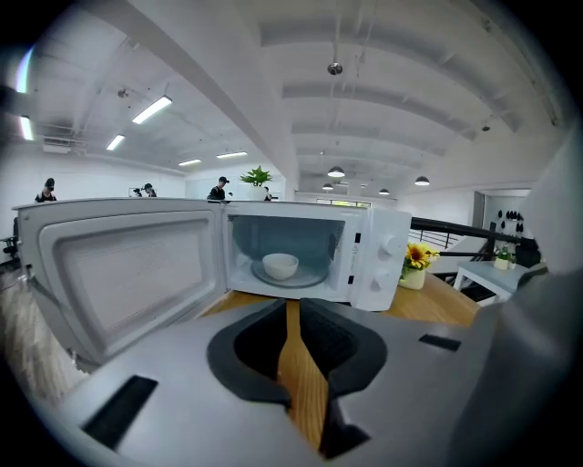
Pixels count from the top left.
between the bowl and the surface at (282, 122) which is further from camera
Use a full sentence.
Comparing the bowl with the surface at (282, 122), the object at greater depth is the surface at (282, 122).

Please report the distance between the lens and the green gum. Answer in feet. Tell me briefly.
I can't spot any green gum.

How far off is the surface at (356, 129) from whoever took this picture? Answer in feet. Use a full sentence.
Seen from the camera, the surface at (356, 129) lies at a depth of 10.3 feet.

